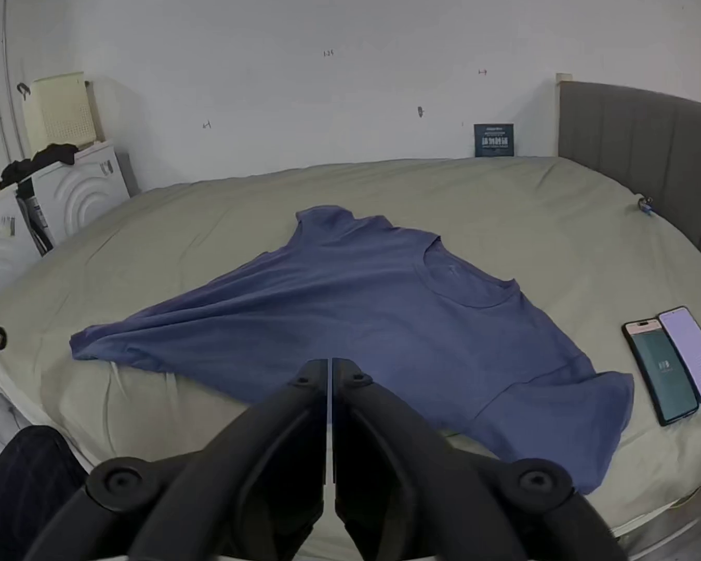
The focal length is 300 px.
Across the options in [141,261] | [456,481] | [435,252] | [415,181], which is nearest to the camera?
[456,481]

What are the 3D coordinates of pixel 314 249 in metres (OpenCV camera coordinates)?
(-0.067, -0.058, 0.542)

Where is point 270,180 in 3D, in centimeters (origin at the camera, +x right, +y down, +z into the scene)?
(-30.0, -37.4, 103.4)

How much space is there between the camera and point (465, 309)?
1.283 ft

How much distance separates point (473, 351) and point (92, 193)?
5.471 ft

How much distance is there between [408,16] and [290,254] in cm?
103.1

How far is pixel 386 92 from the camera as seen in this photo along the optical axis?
3.263 feet

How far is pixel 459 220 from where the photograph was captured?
0.590 metres

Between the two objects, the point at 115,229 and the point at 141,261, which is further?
the point at 115,229

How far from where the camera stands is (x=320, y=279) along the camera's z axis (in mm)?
469

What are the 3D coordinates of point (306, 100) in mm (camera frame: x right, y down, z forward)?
(-175, -737, 1047)

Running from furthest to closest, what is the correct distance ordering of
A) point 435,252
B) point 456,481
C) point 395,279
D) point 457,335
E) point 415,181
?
1. point 415,181
2. point 435,252
3. point 395,279
4. point 457,335
5. point 456,481

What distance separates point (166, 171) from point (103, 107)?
2.122 ft

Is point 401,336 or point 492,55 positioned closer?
point 401,336

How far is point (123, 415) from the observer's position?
0.285 metres

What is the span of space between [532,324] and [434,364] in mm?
147

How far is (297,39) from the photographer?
89.3 cm

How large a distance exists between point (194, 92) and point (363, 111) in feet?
2.671

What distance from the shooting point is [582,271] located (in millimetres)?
395

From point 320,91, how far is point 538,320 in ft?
3.685

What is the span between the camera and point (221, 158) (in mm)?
1245

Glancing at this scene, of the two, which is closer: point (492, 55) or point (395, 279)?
point (395, 279)

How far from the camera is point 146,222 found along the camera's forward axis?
0.853 meters
